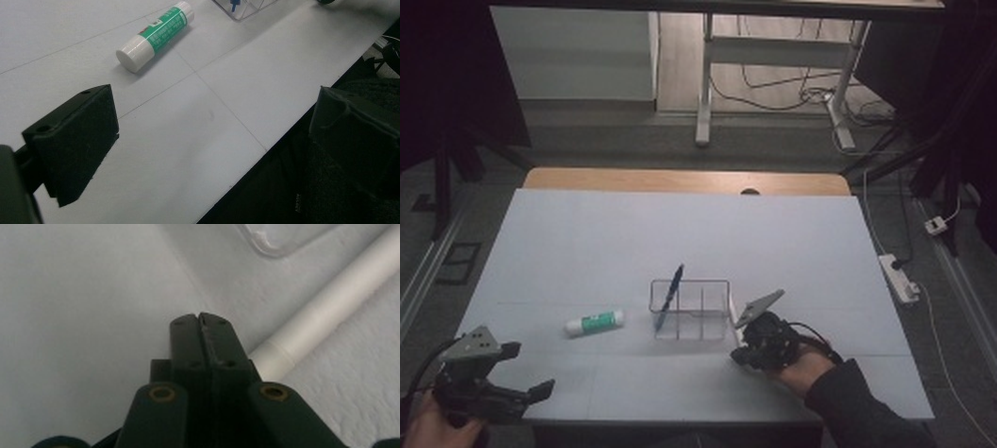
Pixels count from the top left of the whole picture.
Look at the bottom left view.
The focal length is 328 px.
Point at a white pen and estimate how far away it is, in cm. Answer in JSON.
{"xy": [367, 268], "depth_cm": 11.7}
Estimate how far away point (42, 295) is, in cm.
13.2
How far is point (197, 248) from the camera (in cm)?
12.7
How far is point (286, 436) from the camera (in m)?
0.06
